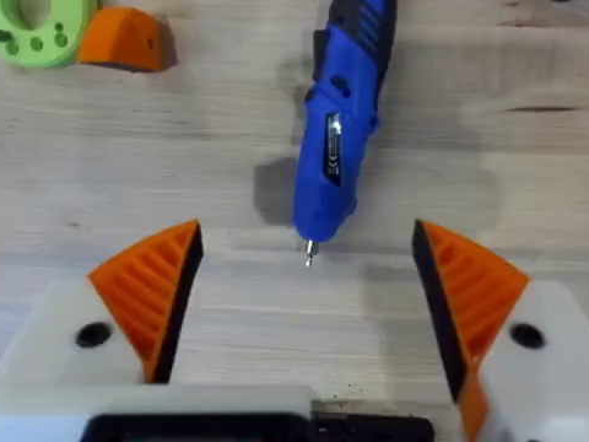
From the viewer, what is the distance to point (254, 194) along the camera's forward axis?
1.210 feet

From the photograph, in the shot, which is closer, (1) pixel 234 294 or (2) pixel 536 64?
(2) pixel 536 64

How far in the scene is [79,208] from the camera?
38.1 cm

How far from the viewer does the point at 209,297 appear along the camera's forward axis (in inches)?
15.57

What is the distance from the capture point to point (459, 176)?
354mm

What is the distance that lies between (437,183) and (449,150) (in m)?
0.028

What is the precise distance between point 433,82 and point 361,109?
7.2cm

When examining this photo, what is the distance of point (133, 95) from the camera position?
0.354 metres

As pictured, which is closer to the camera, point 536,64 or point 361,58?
point 361,58

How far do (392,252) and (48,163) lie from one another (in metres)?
0.293

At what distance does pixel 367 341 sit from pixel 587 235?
0.662ft

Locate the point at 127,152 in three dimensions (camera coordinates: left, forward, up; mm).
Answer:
(136, 366, 55)

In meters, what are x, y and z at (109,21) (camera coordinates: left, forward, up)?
(0.114, 0.277, 0.123)

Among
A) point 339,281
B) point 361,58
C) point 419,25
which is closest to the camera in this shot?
point 361,58

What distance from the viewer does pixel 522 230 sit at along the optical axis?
36.2cm

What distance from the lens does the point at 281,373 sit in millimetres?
412

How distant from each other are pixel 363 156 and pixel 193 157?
0.137m

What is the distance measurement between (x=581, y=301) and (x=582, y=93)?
172mm

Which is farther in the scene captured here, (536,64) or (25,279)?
(25,279)

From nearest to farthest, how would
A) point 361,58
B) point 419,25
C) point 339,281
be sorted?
point 361,58, point 419,25, point 339,281

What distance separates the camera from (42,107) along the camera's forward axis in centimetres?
36.1

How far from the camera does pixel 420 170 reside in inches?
13.96

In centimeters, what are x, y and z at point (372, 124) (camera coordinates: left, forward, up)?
(-5.6, 31.8, 6.9)
